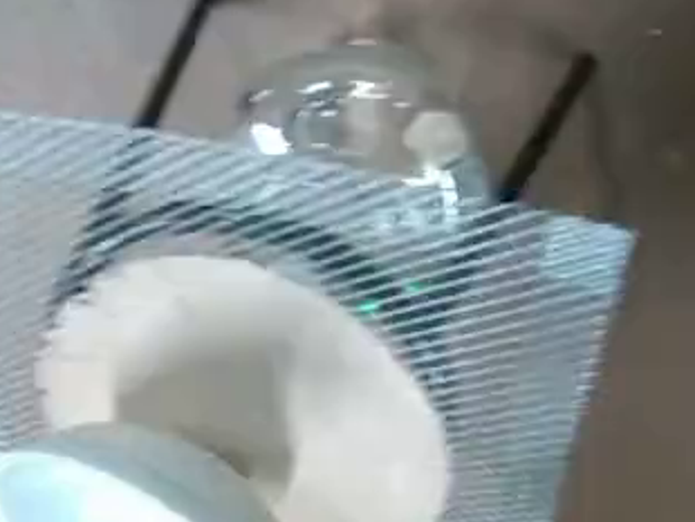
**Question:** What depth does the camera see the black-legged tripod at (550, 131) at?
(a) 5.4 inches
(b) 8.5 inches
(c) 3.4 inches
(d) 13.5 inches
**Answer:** b

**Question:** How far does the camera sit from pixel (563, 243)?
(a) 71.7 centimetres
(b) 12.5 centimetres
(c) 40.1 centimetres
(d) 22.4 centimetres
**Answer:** b

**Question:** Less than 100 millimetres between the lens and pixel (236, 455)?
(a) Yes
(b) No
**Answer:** b

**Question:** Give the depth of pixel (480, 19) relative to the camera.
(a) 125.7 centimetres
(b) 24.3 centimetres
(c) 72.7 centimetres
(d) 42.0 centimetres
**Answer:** b

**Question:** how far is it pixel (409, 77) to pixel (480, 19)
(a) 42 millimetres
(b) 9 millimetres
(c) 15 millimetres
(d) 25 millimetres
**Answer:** d

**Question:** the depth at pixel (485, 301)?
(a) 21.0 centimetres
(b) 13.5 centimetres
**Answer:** b

